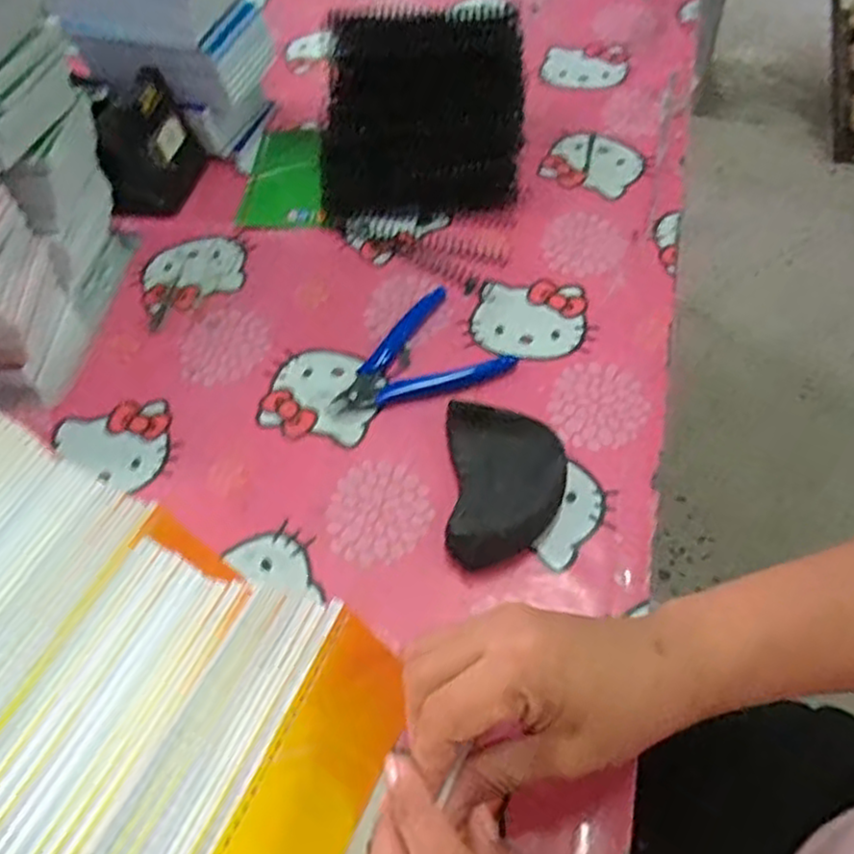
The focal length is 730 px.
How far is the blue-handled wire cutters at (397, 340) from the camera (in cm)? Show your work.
Endpoints: (444, 287), (333, 403)
Real size ≈ 10.8 cm
Size in pixels = √((444 − 333)² + (403 − 287)²) = 161 px
Depth = focal length × real size / size in pixels = 730 × 10.8 / 161 = 49.0 cm
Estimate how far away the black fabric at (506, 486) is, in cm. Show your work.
Endpoints: (472, 402), (472, 572)
Real size ≈ 10.0 cm
Size in pixels = 572 − 402 = 170 px
Depth = focal length × real size / size in pixels = 730 × 10.0 / 170 = 42.9 cm
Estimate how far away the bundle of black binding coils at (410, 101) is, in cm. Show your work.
Endpoints: (422, 11), (422, 219)
Real size ≈ 16.5 cm
Size in pixels = 219 − 11 = 208 px
Depth = focal length × real size / size in pixels = 730 × 16.5 / 208 = 57.9 cm
